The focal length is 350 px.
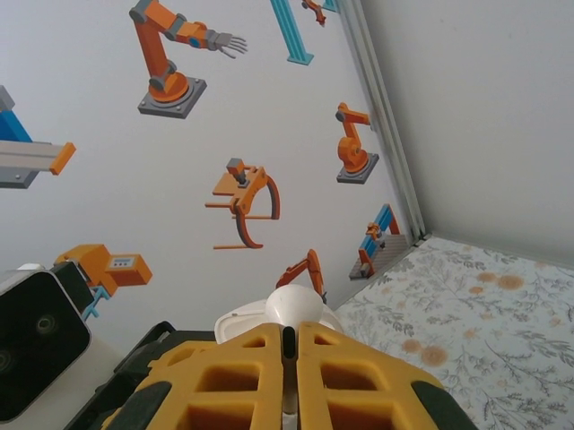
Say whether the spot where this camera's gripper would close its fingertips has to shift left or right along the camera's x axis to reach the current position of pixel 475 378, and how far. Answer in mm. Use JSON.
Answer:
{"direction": "right", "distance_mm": 257}

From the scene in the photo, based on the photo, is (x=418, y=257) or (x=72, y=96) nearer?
(x=72, y=96)

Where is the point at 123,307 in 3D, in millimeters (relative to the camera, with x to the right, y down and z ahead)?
(-290, 165, 618)

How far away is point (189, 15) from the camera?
59.8 centimetres

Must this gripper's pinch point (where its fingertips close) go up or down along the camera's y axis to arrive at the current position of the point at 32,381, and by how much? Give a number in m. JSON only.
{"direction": "down", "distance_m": 0.028}

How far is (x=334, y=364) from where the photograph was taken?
0.071 meters

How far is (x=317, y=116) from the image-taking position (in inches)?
29.19

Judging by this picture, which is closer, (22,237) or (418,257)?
(22,237)

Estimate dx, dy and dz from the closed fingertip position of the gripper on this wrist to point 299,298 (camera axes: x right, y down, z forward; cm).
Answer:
(0.2, -1.1, 0.1)

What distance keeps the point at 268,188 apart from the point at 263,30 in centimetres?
29.9

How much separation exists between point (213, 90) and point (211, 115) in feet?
0.141

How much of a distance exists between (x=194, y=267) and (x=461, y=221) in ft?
1.997

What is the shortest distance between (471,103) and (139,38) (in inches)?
23.43

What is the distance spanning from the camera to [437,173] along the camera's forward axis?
0.816m

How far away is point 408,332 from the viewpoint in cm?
60.2

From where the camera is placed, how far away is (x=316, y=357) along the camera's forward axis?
0.237 ft

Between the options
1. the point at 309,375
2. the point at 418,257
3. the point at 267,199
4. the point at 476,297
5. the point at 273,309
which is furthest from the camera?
the point at 418,257

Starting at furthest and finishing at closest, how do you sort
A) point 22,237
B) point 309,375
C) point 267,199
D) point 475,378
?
point 267,199, point 22,237, point 475,378, point 309,375

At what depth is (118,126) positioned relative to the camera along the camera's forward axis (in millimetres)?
576

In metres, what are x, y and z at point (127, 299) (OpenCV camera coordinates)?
(-0.282, 0.151, 0.620)

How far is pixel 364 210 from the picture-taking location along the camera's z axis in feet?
2.739

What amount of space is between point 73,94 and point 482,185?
30.17 inches

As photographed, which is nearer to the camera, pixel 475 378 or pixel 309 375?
pixel 309 375

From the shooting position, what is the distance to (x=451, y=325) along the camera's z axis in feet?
1.897

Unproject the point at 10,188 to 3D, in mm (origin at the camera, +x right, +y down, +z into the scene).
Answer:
(-413, -38, 521)

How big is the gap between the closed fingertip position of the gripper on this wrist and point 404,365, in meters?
0.033

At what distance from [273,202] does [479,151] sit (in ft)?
1.381
